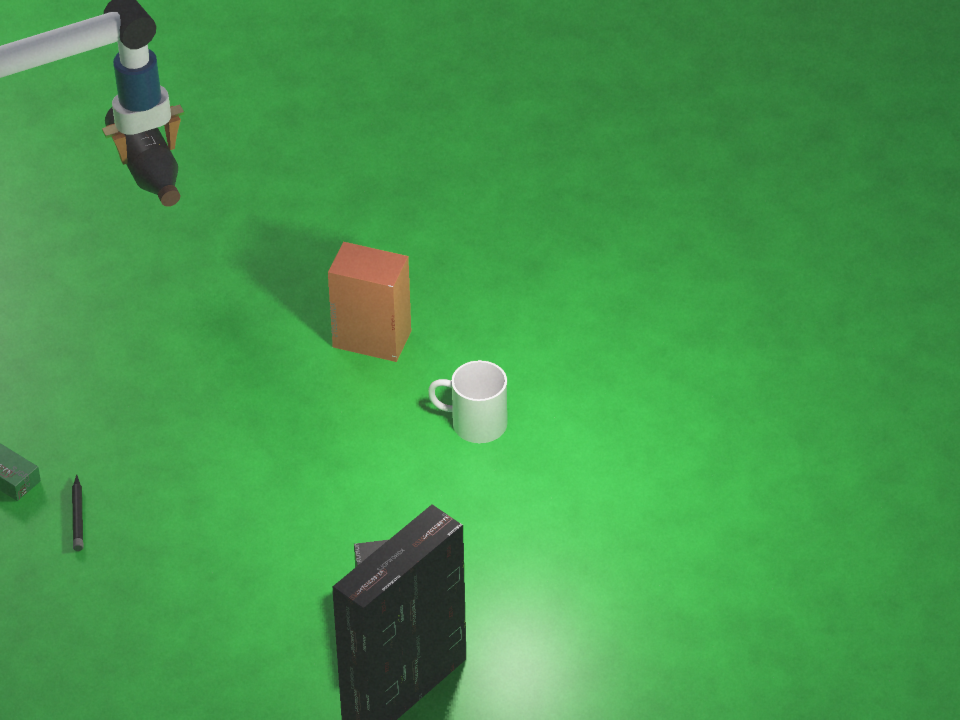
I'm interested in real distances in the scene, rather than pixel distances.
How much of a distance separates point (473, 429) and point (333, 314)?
285 mm

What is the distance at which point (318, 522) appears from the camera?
4701mm

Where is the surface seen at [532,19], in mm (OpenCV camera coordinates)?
(86, -559, 5449)

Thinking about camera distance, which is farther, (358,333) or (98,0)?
(98,0)

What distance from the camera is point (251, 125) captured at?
528.0 centimetres

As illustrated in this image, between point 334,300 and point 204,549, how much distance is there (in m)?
0.44

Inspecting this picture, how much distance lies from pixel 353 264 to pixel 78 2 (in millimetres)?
934

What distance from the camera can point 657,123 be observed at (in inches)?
207.50

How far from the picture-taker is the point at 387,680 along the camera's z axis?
437.9 cm

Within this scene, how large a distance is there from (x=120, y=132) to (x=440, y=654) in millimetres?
947

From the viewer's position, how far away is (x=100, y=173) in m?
5.21

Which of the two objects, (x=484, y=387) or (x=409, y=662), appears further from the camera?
(x=484, y=387)

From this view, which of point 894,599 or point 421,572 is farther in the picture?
point 894,599

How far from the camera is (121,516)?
4714 mm

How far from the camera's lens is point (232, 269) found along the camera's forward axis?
16.585 feet

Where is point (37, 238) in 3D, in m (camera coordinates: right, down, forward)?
(-0.681, -0.187, 5.108)

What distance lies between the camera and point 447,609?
4.41m
